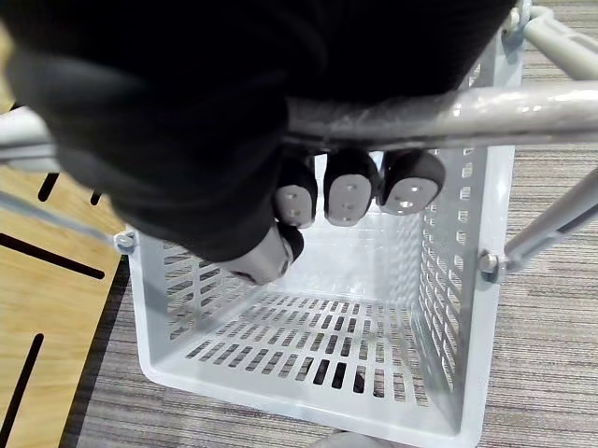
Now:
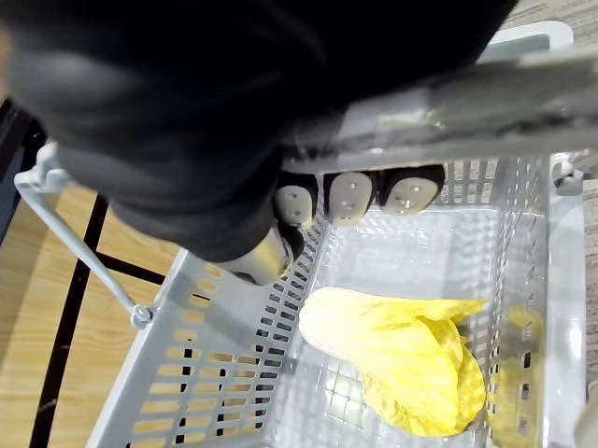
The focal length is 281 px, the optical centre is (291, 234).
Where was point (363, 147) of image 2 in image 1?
moved
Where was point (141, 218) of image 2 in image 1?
on the gripper
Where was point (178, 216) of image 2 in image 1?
on the gripper
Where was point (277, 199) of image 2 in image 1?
on the gripper
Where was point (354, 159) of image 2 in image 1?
moved
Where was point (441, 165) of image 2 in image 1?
on the gripper
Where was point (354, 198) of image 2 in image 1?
on the gripper
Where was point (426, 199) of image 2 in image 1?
on the gripper
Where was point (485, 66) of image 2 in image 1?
on the gripper
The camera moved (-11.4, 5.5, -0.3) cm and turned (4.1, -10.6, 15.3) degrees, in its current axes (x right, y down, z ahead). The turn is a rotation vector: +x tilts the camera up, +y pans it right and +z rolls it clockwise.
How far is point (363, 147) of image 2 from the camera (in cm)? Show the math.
Match in image 1: it moved, so can't triangulate
Depth ~ 6.3 cm
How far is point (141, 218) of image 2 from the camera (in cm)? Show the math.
Match in image 1: it moves with the camera, so can't triangulate
Depth ~ 6.5 cm
